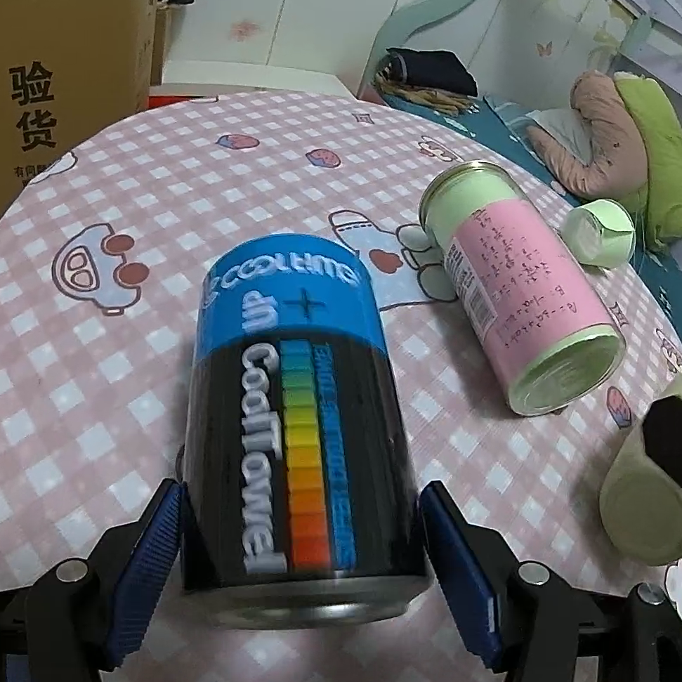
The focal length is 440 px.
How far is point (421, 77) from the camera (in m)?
1.177
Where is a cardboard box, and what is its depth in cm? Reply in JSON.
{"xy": [50, 46], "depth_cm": 57.1}
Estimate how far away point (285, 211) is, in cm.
25.3
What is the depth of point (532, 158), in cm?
127.8
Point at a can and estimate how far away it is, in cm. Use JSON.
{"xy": [300, 515], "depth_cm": 8.4}
